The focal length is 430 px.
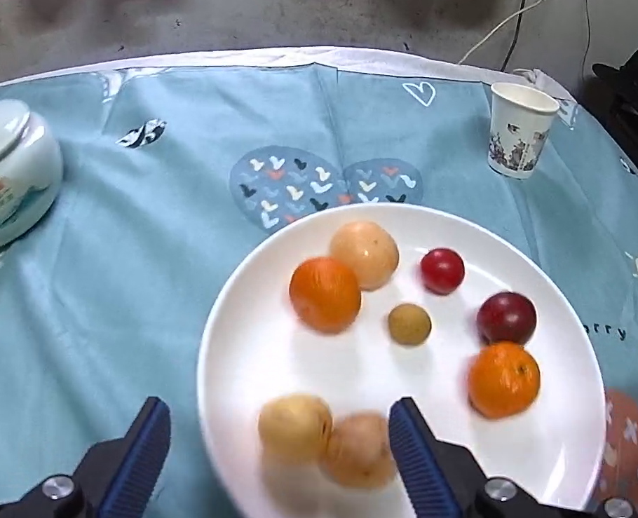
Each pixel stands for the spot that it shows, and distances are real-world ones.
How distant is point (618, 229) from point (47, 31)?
43.77 inches

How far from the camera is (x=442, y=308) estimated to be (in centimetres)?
28.7

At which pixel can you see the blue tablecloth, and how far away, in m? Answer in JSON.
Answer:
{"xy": [110, 297], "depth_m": 0.263}

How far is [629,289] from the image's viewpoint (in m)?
0.326

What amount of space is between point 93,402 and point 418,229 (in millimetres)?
243

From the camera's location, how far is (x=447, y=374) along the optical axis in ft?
0.839

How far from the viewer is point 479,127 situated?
0.448 meters

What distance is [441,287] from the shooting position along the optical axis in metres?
0.280

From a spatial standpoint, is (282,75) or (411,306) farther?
(282,75)

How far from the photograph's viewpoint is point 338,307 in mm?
246

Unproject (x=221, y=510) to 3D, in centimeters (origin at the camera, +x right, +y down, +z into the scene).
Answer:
(-4.8, 12.9, 19.0)

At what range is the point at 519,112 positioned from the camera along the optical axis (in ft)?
1.166

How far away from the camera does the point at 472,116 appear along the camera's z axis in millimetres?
458

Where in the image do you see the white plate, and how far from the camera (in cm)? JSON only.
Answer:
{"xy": [465, 467], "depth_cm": 8.3}

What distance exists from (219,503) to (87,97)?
43.7cm

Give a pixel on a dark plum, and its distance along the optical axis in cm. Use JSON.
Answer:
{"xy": [507, 318], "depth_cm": 25.5}

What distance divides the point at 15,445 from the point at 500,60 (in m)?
1.250

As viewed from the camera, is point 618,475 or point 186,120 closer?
point 618,475

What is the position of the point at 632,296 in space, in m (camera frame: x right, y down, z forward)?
(0.292, 0.027, 0.321)

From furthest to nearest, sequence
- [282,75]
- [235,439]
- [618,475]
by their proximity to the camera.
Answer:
[282,75] → [618,475] → [235,439]
